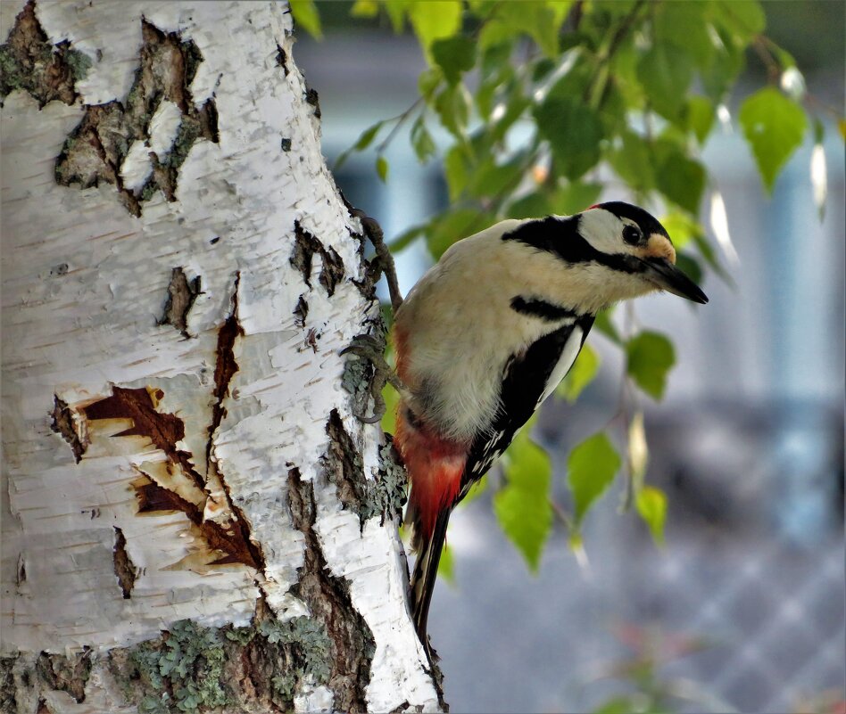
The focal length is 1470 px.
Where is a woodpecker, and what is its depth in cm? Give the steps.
Location: (506, 348)
Endpoints: (413, 615), (613, 201)
Size in the image = √((613 - 413)² + (615 - 201)²) = 460 px
True size ≈ 19.5 cm
Distance = focal length × true size / size in the image = 1470 × 19.5 / 460 = 62.3 cm
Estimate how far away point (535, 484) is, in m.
0.622
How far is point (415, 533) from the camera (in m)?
0.637
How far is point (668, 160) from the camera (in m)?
0.616
